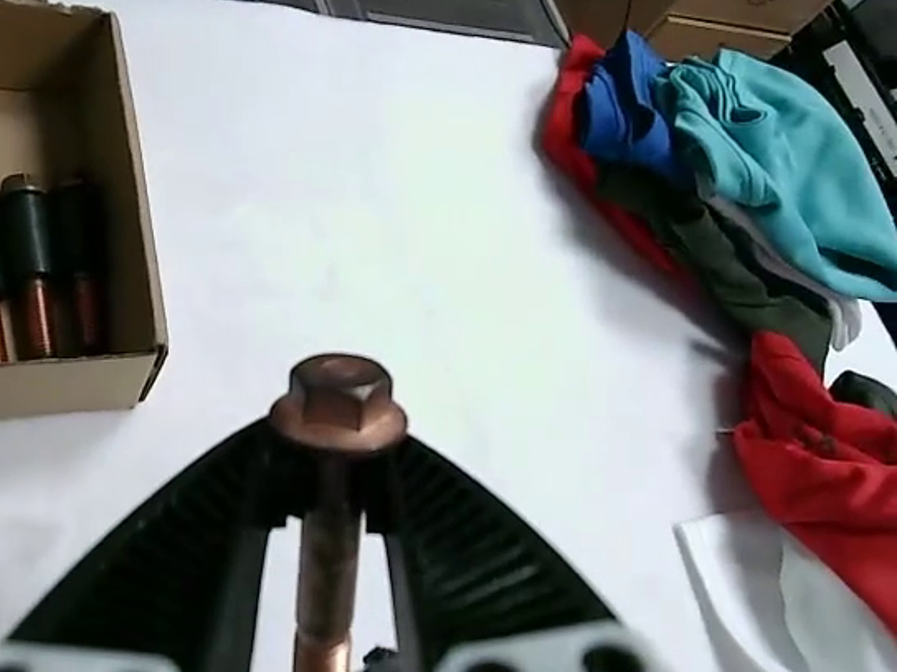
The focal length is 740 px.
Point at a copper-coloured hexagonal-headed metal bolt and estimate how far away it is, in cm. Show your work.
Position in the image: (337, 406)
Edges: (333, 449), (349, 355)
Apparent size = √((349 - 333)² + (449 - 355)²) = 95 px
Physical size ≈ 1.6 cm
Depth = focal length · physical size / apparent size = 740 · 1.6 / 95 = 12.5 cm
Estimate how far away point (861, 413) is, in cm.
37.8
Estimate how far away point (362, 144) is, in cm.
41.5
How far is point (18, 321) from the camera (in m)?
0.286
